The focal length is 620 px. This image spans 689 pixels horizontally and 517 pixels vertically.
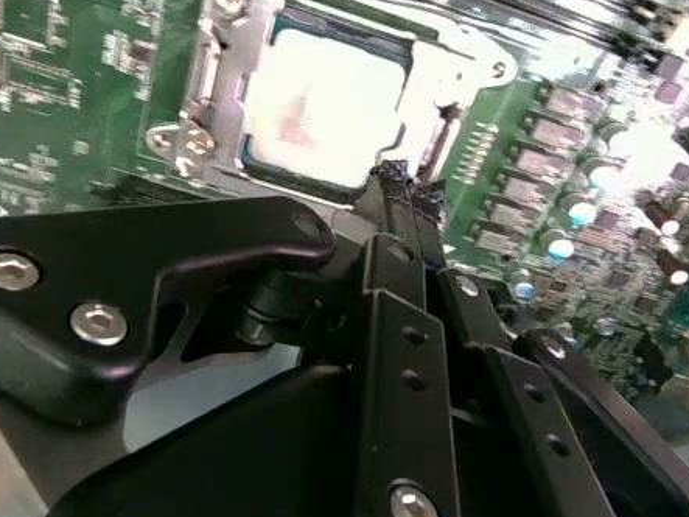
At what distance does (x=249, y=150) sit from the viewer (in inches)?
7.67

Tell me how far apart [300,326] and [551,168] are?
0.126m

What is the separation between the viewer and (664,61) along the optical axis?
166 mm

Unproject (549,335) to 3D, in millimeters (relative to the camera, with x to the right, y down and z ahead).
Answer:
(41, 15, 123)

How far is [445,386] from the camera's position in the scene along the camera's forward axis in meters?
0.085

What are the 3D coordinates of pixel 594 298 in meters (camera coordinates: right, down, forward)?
(0.094, 0.015, 0.232)

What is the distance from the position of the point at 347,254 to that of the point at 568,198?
115 millimetres

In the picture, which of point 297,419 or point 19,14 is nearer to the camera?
point 297,419

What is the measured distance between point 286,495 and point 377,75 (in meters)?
0.140

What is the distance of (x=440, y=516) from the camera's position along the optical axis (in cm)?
6.4

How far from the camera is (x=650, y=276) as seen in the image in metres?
0.226

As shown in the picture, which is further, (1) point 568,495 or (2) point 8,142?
(2) point 8,142

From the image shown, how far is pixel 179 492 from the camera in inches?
2.43

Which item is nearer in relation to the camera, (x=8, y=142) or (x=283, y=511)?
(x=283, y=511)

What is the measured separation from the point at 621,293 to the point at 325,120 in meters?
0.129

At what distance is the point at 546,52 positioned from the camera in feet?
0.601

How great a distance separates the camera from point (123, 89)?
19.2cm
